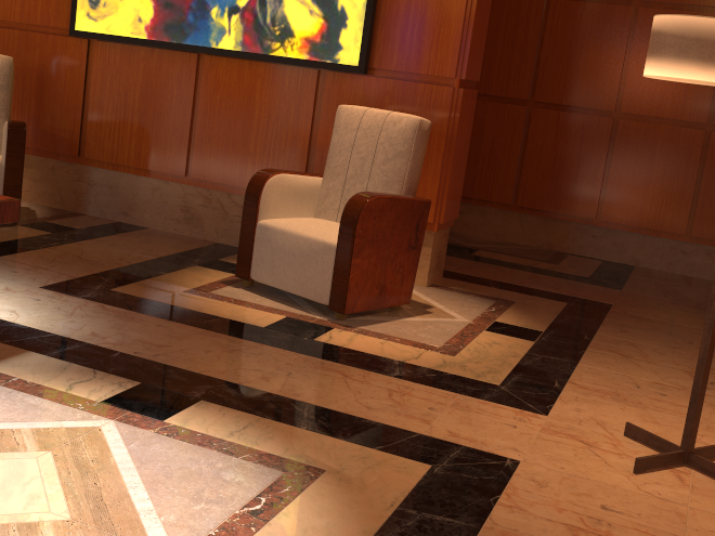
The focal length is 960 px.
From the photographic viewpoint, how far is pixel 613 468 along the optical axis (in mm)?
3151

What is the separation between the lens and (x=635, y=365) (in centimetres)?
442

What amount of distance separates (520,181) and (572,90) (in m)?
0.77

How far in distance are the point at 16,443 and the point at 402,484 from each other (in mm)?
1094

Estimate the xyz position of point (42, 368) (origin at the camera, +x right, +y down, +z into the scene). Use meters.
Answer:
(-1.08, 0.35, 3.28)

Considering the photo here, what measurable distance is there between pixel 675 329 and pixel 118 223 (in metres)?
3.37

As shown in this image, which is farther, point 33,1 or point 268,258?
point 33,1

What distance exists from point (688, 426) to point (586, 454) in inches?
13.6

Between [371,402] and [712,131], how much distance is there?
4404 mm

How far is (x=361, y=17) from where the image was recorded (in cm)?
524

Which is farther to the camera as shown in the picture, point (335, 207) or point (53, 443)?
point (335, 207)

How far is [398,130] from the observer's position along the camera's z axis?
4717 millimetres

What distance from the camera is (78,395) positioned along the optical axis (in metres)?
3.08

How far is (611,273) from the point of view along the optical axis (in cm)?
671

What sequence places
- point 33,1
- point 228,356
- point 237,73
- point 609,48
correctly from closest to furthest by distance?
point 228,356, point 237,73, point 33,1, point 609,48

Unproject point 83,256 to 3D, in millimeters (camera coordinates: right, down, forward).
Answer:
(-1446, -62, 5014)

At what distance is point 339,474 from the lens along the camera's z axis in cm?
279

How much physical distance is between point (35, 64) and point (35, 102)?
25 cm

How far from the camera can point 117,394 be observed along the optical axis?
3.14 m

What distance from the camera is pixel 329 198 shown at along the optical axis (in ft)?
16.2

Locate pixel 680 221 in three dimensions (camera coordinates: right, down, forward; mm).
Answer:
(2306, -337, 6969)

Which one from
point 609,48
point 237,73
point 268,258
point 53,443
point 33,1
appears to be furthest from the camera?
point 609,48

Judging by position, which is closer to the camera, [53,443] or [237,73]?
[53,443]
